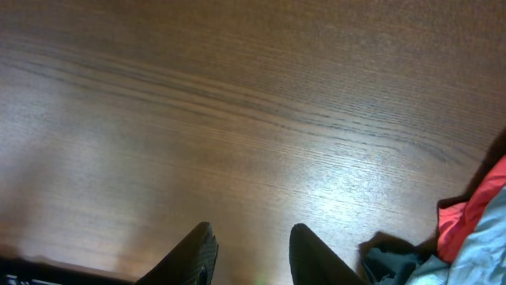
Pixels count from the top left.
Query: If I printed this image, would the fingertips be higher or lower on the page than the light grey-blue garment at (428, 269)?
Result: higher
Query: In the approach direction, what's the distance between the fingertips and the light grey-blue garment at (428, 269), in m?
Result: approx. 0.137m
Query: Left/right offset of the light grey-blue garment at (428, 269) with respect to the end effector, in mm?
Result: right 206mm
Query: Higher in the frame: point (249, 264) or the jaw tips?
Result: the jaw tips
